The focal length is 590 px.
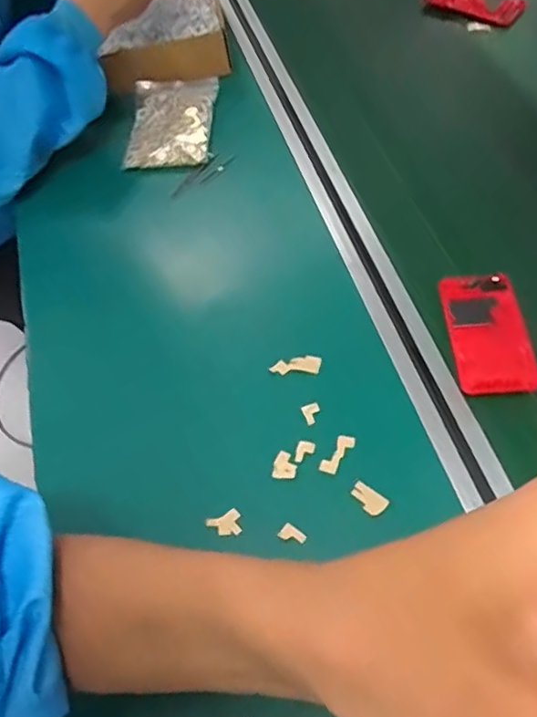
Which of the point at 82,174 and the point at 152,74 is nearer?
the point at 82,174

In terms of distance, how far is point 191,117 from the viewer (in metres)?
0.68

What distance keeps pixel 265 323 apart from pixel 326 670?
665 mm

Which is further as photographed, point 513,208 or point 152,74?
point 513,208

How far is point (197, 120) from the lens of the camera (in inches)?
26.77

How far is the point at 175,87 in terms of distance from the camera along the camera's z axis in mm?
728

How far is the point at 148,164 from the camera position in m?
0.66

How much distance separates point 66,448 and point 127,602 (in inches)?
23.82

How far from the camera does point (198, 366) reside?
82.7 cm

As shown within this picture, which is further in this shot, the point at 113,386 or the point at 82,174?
the point at 113,386

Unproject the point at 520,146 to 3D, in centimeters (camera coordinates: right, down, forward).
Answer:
(34.9, -29.2, 81.0)

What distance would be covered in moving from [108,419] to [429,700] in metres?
0.73

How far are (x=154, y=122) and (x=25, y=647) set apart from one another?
0.59 m

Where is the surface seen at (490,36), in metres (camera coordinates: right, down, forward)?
(0.284, -0.409, 0.756)

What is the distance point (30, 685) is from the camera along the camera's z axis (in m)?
0.27

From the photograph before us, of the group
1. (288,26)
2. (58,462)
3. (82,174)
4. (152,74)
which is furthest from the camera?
(288,26)

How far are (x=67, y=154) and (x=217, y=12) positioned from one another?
28.6 centimetres

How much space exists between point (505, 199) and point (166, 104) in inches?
19.75

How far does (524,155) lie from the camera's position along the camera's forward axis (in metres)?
0.82

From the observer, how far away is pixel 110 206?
2.226 feet

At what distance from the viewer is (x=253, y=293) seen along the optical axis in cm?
77.0

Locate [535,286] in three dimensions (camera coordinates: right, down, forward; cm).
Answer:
(43.1, -11.5, 93.1)

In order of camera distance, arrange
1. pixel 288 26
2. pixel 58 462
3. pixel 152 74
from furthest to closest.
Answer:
pixel 288 26, pixel 58 462, pixel 152 74
